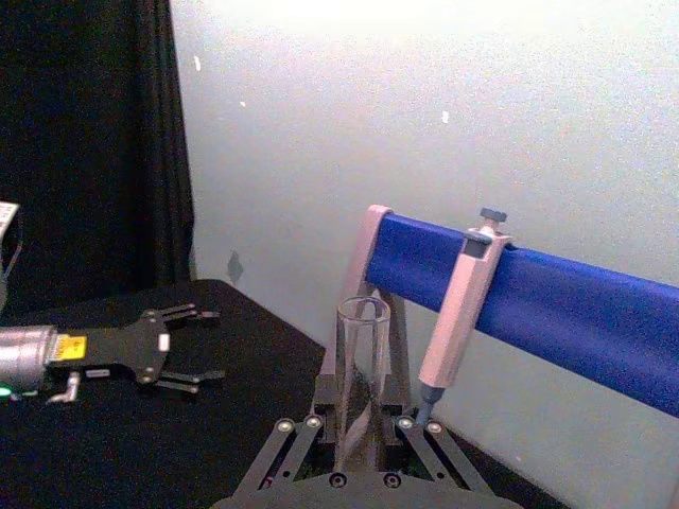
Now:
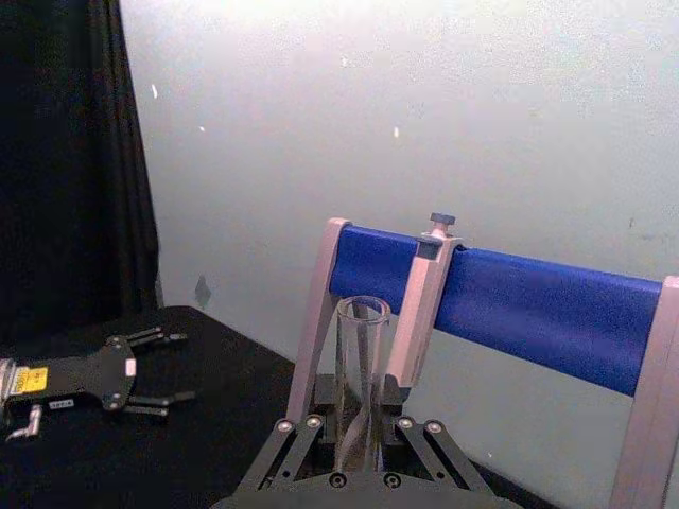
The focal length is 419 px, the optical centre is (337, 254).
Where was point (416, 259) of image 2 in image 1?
[461, 256]
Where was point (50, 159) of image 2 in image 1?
[94, 129]
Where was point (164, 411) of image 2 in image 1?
[195, 389]
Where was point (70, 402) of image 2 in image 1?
[106, 372]
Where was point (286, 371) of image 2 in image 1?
[317, 355]
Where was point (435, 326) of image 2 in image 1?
[476, 326]
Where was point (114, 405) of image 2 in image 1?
[147, 379]
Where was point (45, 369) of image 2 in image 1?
[83, 338]
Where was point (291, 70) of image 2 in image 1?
[337, 48]
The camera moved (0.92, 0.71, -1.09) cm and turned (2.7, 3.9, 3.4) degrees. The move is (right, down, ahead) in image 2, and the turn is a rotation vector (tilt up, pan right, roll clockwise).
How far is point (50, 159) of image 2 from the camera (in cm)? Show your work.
Same point in image 1: (94, 129)
Lens distortion: small
Without the rotation = (94, 129) rotated by (-2.7, -3.9, -3.4) degrees = (51, 161)
Shift in y = 161 - 159 = 2 px, too small to triangulate
Estimated depth ≈ 85.0 cm
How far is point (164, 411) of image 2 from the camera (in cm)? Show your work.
Same point in image 1: (195, 389)
Lens distortion: small
Without the rotation = (195, 389) rotated by (-2.7, -3.9, -3.4) degrees = (169, 424)
Shift in y = 424 - 411 = 13 px
Pixels from centre = 424 - 254 = 170 px
Depth = (focal length · move down - pixels from centre · move ahead) / shift = (419 · 0.71 - 170 · (-1.09)) / 13 = (297.49 - (-185.3)) / 13 = 482.79 / 13 = 37.1 cm
